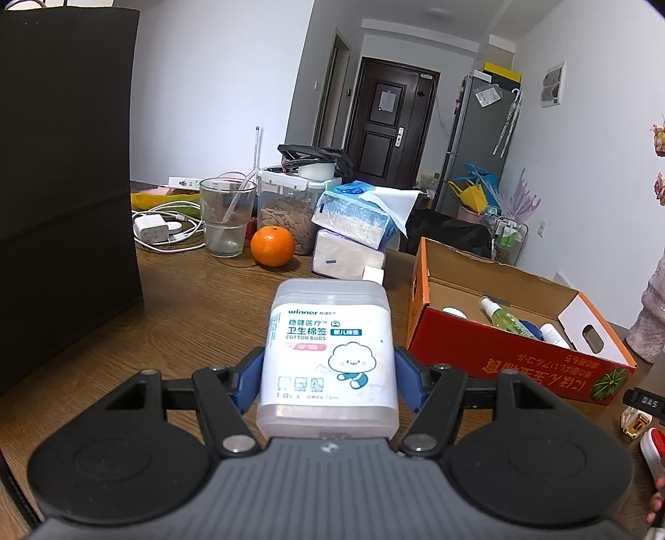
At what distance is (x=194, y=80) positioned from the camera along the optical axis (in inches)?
94.11

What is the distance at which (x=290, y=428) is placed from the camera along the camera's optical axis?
0.347 feet

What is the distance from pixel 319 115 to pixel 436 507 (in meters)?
3.79

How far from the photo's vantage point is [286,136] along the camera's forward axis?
2527mm

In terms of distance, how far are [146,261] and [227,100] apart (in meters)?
2.69

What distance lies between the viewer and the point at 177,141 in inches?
106.23

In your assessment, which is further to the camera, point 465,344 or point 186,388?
point 465,344

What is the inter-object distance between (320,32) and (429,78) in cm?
219.0

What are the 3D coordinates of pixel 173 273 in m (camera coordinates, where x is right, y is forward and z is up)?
(-0.215, 0.386, 0.005)

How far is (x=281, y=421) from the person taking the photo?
0.347 ft

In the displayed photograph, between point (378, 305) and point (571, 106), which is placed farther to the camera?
point (571, 106)

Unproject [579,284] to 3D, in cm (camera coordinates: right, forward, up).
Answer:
(113.8, 109.3, -3.2)

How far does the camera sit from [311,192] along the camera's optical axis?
44.7cm

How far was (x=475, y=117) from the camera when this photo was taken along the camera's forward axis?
2.42 m

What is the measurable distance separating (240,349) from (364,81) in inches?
188.80

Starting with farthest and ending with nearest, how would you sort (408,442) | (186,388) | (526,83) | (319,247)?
(526,83)
(319,247)
(186,388)
(408,442)

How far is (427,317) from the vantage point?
290 mm

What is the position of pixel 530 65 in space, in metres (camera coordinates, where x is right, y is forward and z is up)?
(1.850, 1.931, 1.978)

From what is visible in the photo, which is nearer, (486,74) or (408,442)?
(408,442)

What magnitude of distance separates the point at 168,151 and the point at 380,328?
344.4 cm

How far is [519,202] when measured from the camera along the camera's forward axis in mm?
2032

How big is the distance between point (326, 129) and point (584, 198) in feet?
10.58

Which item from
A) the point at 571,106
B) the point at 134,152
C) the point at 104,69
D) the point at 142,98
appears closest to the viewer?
the point at 104,69
